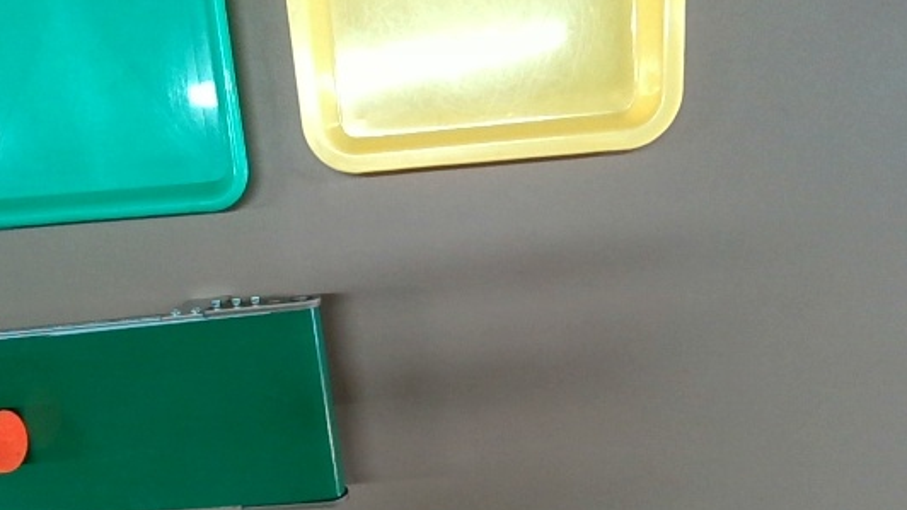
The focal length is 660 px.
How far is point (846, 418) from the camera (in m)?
0.532
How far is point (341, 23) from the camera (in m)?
0.472
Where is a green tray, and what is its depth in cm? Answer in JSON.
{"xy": [58, 58], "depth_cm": 49.1}
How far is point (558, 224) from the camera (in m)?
0.503
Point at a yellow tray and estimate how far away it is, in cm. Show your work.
Position in the image: (449, 46)
Opposite edges: (294, 52), (682, 52)
Span in the image = 682 − 294 = 388 px
Physical span ≈ 26.8 cm
Distance from the camera = focal length × physical span ÷ span in the image = 660 × 26.8 ÷ 388 = 45.6 cm
